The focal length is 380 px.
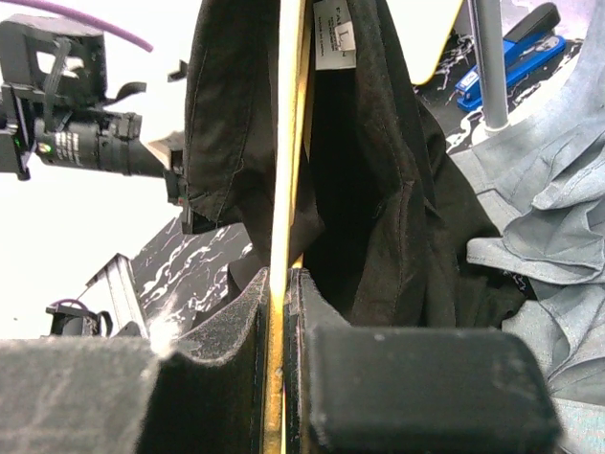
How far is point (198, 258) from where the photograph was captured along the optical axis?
0.64 m

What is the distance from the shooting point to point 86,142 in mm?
315

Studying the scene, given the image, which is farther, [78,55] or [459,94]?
[459,94]

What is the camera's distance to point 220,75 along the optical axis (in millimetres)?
172

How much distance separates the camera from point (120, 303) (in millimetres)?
685

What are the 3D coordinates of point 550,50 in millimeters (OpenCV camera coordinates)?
(326, -232, 492)

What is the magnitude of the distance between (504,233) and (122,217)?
683 mm

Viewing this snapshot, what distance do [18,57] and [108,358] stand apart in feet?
1.12

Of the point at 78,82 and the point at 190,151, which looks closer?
the point at 190,151

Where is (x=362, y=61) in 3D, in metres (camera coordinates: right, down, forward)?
(0.027, -0.074, 0.169)

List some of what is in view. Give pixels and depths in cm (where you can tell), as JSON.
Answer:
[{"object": "white label", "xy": [332, 32], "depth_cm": 17.0}, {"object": "yellow hanger", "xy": [285, 170]}]

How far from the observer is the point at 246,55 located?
0.554ft

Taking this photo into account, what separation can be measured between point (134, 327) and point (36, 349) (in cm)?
66.0

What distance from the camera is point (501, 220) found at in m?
0.39

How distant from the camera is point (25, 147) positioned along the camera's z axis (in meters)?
0.30

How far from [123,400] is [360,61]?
17.0cm

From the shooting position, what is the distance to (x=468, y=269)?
355 mm

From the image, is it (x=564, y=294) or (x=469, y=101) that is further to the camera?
(x=469, y=101)
